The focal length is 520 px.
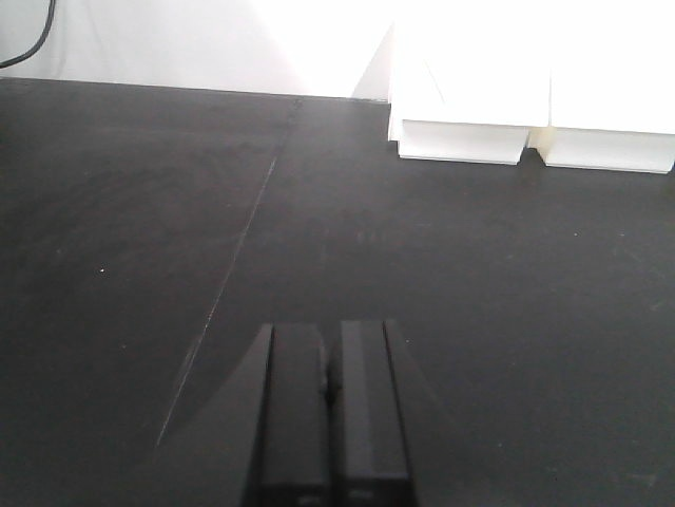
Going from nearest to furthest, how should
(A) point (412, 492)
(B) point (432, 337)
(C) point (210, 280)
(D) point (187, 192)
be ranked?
1. (A) point (412, 492)
2. (B) point (432, 337)
3. (C) point (210, 280)
4. (D) point (187, 192)

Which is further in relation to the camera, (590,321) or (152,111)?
(152,111)

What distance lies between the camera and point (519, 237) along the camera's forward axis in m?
0.446

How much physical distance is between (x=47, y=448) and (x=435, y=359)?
0.718 feet

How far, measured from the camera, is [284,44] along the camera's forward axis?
734 millimetres

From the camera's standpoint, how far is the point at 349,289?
37.8 cm

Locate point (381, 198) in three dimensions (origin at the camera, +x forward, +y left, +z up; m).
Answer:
(0.495, -0.052, 0.029)

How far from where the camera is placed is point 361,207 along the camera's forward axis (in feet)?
1.575

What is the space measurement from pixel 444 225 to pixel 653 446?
0.226 m

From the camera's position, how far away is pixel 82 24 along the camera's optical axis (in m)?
0.729

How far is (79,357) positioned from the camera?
317 mm

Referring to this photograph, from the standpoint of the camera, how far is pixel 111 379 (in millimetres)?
303

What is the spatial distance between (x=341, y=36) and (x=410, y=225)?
37.7 cm

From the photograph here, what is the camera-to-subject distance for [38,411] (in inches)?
11.17

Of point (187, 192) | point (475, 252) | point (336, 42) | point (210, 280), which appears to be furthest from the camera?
point (336, 42)

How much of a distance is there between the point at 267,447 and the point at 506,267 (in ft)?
1.188

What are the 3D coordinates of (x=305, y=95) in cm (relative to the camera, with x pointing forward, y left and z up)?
(75.3, 3.0, 19.2)

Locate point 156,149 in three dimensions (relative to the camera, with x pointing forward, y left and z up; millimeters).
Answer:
(575, 187, 87)

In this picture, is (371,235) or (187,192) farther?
(187,192)

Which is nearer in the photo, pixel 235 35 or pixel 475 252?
pixel 475 252

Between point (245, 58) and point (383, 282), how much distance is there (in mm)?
487

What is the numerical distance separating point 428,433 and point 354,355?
0.023 metres

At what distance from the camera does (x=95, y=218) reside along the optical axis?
451mm
